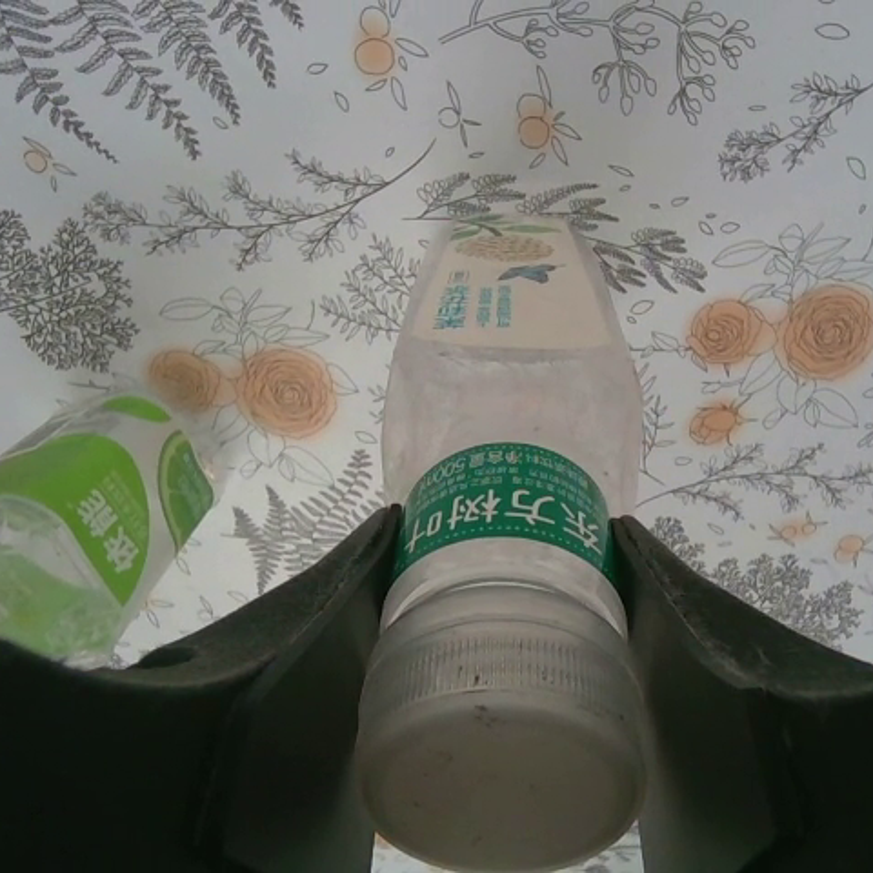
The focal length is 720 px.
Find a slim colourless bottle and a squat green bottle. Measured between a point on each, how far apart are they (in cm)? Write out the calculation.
Slim colourless bottle: pixel (502, 391), depth ≈ 15.3 cm
Squat green bottle: pixel (59, 546), depth ≈ 20.0 cm
Offset in the image plane ≈ 13.2 cm
Depth offset = 20.0 - 15.3 = 4.7 cm
Total distance = sqrt(offset in the image plane^2 + depth offset^2) = sqrt(13.2^2 + 4.7^2) = 14.0 cm
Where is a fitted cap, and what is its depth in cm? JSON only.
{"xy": [502, 728], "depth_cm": 9.1}
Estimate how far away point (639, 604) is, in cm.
10.7
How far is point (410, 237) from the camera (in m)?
0.26
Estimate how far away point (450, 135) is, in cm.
24.6
